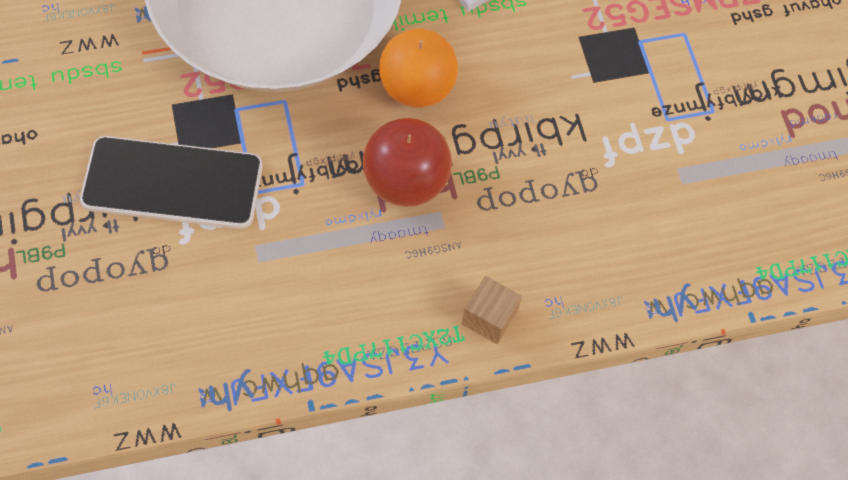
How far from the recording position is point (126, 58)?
1.277 metres

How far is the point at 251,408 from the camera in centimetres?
113.5

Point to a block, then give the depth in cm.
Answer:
(491, 309), 114.6 cm

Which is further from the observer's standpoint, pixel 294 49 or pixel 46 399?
pixel 294 49

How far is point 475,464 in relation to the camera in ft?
6.624

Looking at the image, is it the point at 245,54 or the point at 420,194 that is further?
the point at 245,54

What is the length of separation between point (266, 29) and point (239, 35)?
26mm

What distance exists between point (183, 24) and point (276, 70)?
10.2 cm

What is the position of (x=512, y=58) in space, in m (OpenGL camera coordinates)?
(0.084, 0.172, -1.298)

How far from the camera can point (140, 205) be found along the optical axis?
120.2 centimetres

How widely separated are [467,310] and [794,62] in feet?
1.397

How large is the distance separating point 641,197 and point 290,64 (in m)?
0.347

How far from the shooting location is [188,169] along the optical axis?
4.002 ft

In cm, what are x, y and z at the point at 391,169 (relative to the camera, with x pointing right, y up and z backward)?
(-2.8, 6.0, -116.7)

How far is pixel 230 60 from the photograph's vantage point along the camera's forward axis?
127.7cm

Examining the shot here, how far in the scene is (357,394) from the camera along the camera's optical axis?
1.145 metres

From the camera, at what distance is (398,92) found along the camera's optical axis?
123.0 cm
